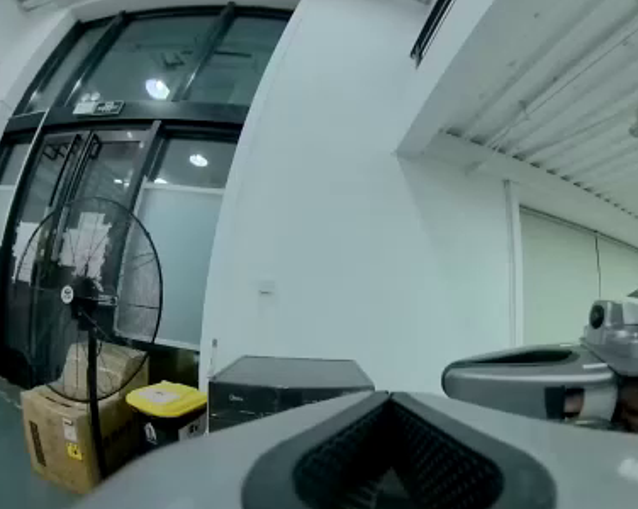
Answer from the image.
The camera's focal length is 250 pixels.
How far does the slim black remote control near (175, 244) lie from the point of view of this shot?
Slim black remote control not found.
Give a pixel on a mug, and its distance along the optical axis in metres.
Not in view.
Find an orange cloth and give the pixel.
No orange cloth in view.
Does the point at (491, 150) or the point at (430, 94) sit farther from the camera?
The point at (491, 150).
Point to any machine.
(285, 385)
